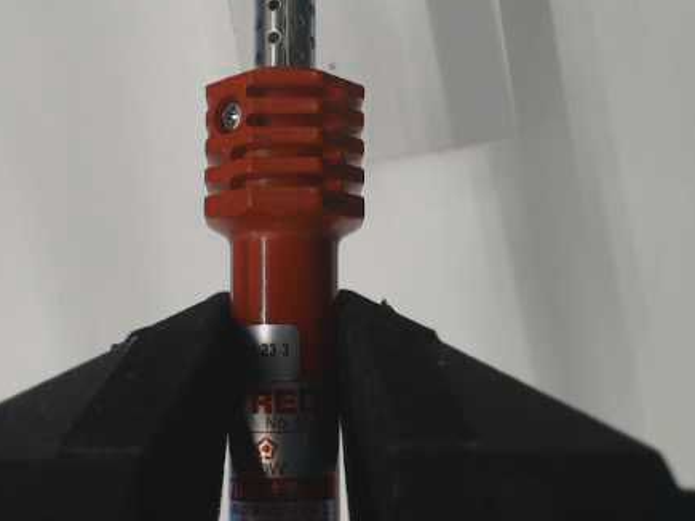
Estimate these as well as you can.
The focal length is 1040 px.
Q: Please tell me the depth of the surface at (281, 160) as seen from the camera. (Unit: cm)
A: 14.9
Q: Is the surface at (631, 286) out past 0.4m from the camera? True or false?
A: False
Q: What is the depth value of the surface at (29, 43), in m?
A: 0.232
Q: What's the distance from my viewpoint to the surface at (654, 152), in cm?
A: 23.3
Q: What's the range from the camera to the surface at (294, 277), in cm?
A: 15.1
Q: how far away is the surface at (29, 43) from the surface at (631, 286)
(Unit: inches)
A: 5.7
